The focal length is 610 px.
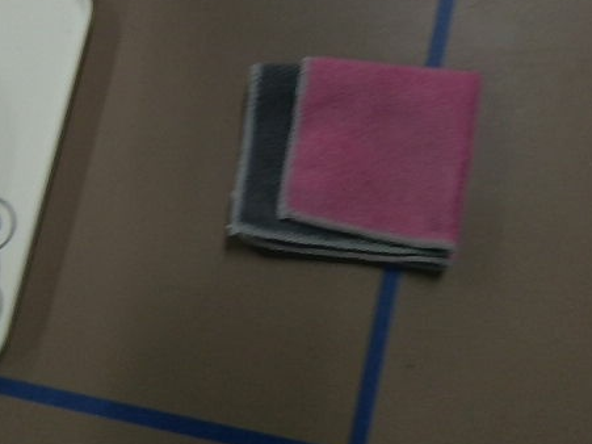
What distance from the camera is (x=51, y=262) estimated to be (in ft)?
1.245

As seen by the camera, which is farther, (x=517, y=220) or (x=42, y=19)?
(x=42, y=19)

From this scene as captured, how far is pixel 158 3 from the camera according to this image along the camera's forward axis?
16.02 inches

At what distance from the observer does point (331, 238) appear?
14.57 inches

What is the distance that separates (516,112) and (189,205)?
0.215 metres

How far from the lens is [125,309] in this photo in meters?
0.373

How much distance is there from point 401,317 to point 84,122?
0.784ft

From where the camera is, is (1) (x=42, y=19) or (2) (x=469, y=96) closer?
(2) (x=469, y=96)

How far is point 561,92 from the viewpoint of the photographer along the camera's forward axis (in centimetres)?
38.8

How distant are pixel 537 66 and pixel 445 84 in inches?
2.57

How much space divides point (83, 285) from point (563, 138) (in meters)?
0.314

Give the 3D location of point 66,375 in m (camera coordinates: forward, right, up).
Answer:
(0.367, -0.140, -0.093)

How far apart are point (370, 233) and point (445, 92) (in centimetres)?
9.9

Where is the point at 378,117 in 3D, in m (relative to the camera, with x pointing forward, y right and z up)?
(0.376, 0.051, 0.065)

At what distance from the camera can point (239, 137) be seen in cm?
39.0

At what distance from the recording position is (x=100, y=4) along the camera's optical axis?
40.8cm

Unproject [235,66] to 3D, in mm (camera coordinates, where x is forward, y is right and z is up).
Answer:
(398, -40, 103)

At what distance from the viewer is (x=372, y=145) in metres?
0.374

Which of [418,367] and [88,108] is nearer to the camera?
[418,367]

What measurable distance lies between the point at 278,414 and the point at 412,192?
15.4 cm

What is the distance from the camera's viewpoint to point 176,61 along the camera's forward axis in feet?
1.311
